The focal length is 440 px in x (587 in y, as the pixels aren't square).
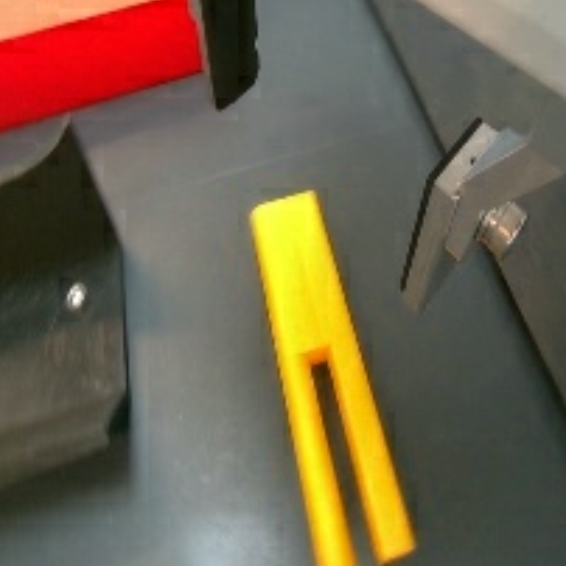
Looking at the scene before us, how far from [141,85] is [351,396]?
0.234 m

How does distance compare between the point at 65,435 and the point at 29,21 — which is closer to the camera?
the point at 65,435

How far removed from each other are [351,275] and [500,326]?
83mm

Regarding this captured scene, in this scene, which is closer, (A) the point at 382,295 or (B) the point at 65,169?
(B) the point at 65,169

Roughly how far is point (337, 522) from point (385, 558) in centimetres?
2.1

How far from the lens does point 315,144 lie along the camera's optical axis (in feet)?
0.964

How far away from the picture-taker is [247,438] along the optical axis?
0.215m

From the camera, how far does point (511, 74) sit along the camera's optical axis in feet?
0.816

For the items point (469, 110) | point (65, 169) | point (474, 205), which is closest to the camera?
point (474, 205)

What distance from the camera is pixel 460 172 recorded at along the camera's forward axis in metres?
0.109

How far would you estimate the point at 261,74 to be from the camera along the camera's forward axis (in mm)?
327

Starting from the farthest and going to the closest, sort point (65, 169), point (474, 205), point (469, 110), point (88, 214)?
point (469, 110) > point (88, 214) > point (65, 169) > point (474, 205)

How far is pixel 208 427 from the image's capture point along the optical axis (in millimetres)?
218

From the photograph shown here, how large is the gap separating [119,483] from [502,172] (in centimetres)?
19.1

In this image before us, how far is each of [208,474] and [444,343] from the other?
0.426ft

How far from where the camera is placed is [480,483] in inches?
7.93

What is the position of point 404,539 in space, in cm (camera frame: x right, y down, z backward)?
(5.0, 7.9, -18.0)

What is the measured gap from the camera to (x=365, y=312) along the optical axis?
24.0 centimetres

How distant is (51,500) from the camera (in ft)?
0.681

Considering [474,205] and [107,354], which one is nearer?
[474,205]

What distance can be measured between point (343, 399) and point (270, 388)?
4.0 cm

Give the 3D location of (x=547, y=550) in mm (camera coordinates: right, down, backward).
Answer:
(115, 87, -189)

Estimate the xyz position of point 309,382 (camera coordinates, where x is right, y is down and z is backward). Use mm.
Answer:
(13, 36, -212)
